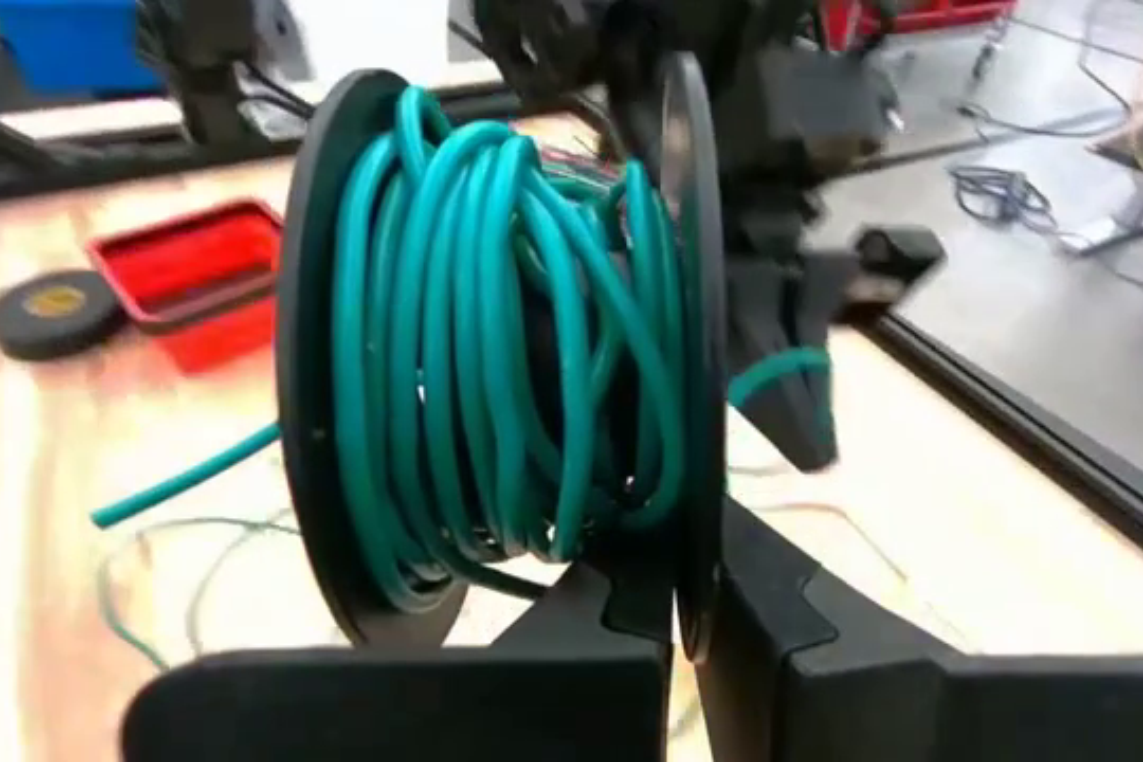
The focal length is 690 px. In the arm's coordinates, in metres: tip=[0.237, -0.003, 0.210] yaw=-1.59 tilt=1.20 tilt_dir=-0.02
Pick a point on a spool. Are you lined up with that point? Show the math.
Spool: at (500, 350)
Where the gripper would land if lowered straight down: (678, 501)
Offset right in the picture ≈ -0.025 m
Offset up in the picture ≈ -0.006 m (measured in the arm's xy plane; from this camera angle, the point appears above the landing spot)
Picture right, in the arm's axes = (cos(yaw), sin(yaw)) = (cos(-1.59), sin(-1.59)) = (-0.019, -1.000)
Picture up, in the arm's axes = (-sin(yaw), cos(yaw)) = (1.000, -0.019)
Move = offset right × picture right + offset up × picture up = -0.025 × (-0.019, -1.000) + (-0.006) × (1.000, -0.019) = (-0.006, 0.025) m
Goal = tip + move = (0.237, -0.003) + (-0.006, 0.025) = (0.231, 0.022) m
Length of the move = √((-0.006)² + 0.025²) = 0.026 m
Lined up (within 0.02 m)? 0.026 ≥ 0.02, so no
